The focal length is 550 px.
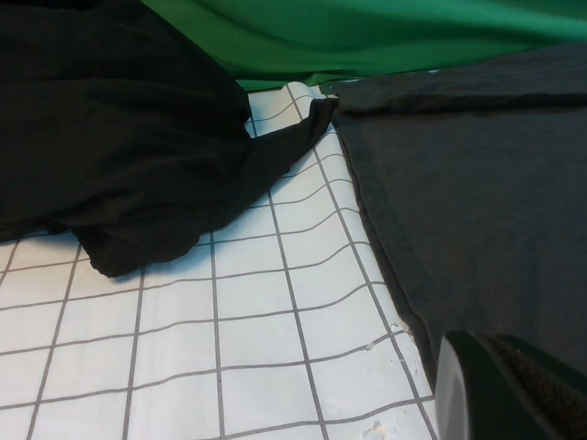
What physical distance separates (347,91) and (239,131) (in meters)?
0.16

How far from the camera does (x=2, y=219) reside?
1.227ft

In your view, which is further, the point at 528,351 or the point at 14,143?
the point at 14,143

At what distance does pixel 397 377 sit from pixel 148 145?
21.3 centimetres

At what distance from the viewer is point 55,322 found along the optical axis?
0.33 metres

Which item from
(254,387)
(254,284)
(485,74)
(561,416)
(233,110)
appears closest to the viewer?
(561,416)

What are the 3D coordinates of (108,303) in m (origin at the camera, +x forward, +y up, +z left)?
(0.342, -0.052, 0.116)

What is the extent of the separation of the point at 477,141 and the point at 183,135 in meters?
0.24

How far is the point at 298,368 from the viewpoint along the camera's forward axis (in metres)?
0.29

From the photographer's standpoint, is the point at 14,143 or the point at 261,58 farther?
the point at 261,58

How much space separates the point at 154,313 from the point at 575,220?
279 millimetres

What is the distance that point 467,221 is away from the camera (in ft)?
1.25

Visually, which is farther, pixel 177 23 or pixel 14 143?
pixel 177 23

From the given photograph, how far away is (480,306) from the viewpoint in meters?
0.31

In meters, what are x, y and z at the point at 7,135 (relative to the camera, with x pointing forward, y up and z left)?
(0.359, 0.055, 0.188)

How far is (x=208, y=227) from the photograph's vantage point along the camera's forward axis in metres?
0.39

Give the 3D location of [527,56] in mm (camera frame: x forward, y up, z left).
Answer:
(601, 174, -250)

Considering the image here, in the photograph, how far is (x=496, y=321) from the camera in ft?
1.00

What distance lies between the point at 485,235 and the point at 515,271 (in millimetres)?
38

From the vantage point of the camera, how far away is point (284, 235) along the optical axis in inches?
15.39

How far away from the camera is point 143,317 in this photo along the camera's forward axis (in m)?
0.33

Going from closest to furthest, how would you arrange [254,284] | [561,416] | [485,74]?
1. [561,416]
2. [254,284]
3. [485,74]

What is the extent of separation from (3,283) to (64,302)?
0.172 feet
